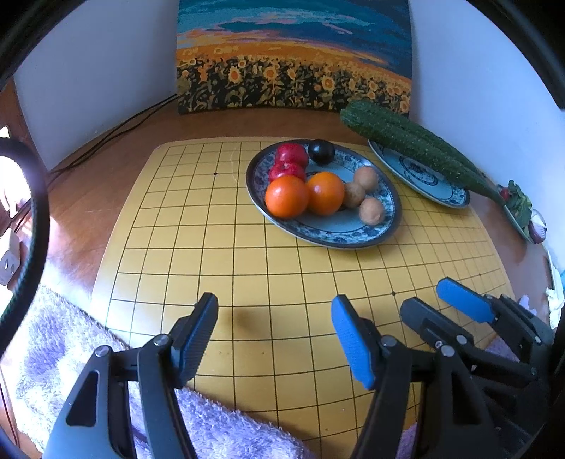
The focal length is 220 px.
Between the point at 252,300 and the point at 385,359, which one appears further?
the point at 252,300

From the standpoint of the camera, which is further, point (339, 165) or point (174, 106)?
point (174, 106)

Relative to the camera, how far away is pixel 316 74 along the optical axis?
304mm

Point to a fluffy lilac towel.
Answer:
(53,353)

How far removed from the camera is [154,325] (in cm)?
11.7

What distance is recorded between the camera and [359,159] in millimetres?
220

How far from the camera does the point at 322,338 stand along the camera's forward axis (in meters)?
0.12

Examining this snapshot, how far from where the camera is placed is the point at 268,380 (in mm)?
106

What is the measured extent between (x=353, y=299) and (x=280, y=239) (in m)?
0.07

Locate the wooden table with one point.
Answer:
(88,198)

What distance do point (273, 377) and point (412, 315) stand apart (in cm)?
9.1

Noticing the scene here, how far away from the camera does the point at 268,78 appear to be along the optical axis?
11.82 inches

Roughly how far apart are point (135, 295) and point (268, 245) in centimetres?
10.5

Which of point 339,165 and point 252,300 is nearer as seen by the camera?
point 252,300

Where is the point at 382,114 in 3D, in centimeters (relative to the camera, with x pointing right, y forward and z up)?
(15.9, 24.4, 18.2)

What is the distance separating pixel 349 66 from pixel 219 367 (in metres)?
0.48

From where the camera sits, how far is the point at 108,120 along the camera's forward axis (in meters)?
0.28

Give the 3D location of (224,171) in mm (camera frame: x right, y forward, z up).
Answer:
(-50, 208, 70)

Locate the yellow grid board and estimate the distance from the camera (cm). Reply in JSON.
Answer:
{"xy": [212, 247], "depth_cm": 15.6}

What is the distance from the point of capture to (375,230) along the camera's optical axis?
0.17 metres
